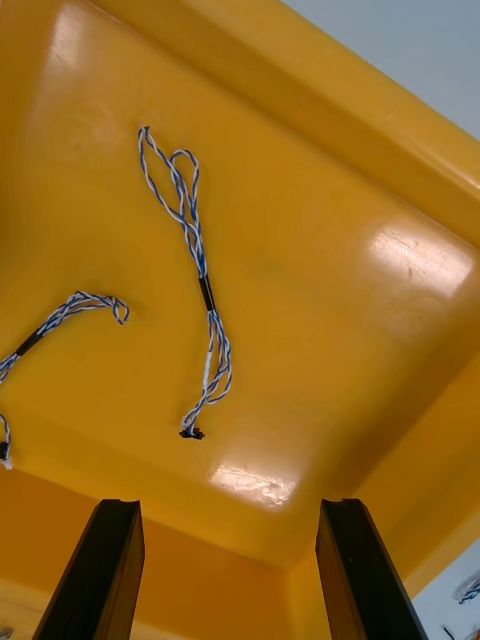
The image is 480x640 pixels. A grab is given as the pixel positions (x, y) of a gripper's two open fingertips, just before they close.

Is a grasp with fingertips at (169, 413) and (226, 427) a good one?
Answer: No

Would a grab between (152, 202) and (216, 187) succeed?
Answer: No

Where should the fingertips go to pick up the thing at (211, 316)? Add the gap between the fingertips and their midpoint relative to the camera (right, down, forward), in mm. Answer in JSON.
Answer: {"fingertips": [[184, 344], [249, 334]], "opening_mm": 38, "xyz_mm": [-8, 11, 227]}

